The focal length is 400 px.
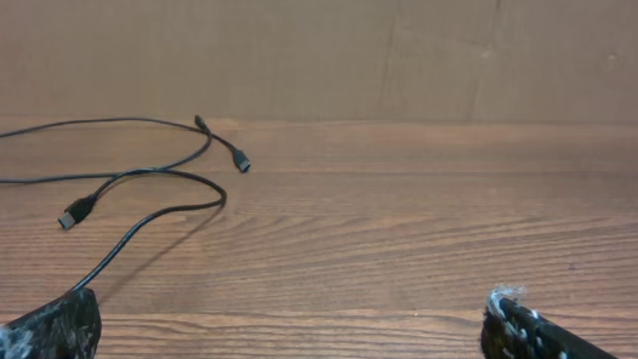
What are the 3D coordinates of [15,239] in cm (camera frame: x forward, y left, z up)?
(34.3, 27.8, -5.5)

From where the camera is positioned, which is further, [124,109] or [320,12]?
[124,109]

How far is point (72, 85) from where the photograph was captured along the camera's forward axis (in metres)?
0.558

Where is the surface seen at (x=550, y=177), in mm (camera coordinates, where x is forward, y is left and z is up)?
(503, -286, 3)

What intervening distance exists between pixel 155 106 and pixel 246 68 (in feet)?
0.501

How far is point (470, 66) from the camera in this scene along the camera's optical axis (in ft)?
1.979

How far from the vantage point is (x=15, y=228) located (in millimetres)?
356

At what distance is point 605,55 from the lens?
615mm

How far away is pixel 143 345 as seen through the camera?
265 mm

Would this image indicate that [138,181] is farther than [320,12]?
No

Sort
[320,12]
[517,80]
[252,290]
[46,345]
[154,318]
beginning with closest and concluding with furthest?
[46,345]
[154,318]
[252,290]
[320,12]
[517,80]

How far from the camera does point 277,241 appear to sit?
36.6 cm

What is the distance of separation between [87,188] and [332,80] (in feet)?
1.190

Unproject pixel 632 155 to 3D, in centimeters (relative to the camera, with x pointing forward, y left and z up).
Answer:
(57.2, -43.9, 3.4)

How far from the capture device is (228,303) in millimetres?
301

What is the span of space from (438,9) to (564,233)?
0.339 metres

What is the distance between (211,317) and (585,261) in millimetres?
334

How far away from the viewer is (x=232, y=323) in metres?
0.286

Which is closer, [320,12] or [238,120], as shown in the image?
[320,12]

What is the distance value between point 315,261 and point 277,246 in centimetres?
3.9

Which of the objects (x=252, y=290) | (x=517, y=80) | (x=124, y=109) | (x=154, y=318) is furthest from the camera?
(x=517, y=80)

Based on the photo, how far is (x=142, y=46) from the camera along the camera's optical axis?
0.541 meters

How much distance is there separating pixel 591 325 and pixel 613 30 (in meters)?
0.495
